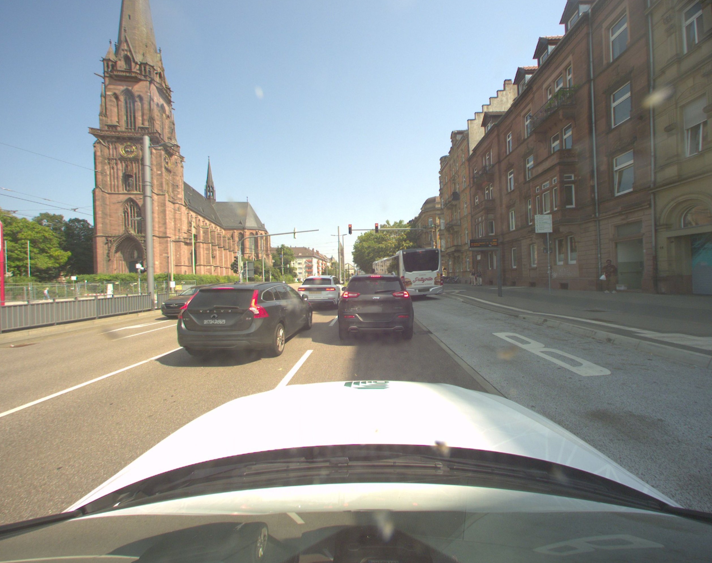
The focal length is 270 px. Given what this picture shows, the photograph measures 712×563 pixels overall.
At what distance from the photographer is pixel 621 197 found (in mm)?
13838

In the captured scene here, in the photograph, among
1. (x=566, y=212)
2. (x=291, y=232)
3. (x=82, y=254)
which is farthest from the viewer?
(x=82, y=254)

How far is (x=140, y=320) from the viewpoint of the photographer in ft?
41.3

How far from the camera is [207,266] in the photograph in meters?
70.4

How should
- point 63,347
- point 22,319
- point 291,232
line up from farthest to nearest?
1. point 291,232
2. point 22,319
3. point 63,347

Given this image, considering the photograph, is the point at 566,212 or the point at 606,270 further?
the point at 566,212

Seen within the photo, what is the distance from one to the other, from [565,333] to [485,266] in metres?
26.5

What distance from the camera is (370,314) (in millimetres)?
6289

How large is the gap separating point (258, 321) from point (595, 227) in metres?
19.0

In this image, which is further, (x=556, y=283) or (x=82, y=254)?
(x=82, y=254)

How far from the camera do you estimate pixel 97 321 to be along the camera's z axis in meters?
11.3

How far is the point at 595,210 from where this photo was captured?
50.3ft

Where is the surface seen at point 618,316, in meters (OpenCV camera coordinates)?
(7.35, 0.96, 7.50)

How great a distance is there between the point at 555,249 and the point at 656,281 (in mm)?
7149

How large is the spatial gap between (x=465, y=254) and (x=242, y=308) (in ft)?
120

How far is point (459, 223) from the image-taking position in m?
39.7

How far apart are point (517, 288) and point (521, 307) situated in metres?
12.3

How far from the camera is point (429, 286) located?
51.2 feet

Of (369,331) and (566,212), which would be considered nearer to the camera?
(369,331)

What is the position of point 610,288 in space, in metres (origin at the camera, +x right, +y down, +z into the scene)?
(13.69, 0.35, 14.41)

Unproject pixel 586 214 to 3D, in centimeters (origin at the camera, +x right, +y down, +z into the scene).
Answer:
(1376, -397, 1597)

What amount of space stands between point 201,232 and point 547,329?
256ft

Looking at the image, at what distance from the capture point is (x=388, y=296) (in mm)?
6193
